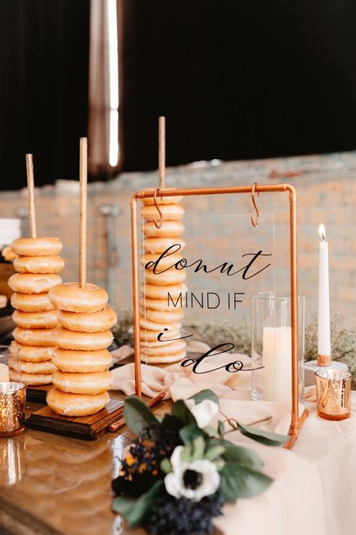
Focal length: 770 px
The maximum extent of the copper s-hook at (255,206) is roughly 6.7 centimeters.
The actual length of the white taper candle at (324,302) is close to 22.5 centimeters.
The distance between the camera and the mercury glass votive holder at (333,393) comes out to 117.9 centimeters.
The longest side of the mercury glass votive holder at (333,393) is approximately 7.6 centimeters.
From one end to the other, the glazed donut at (76,402) is roughly 9.2 centimeters.
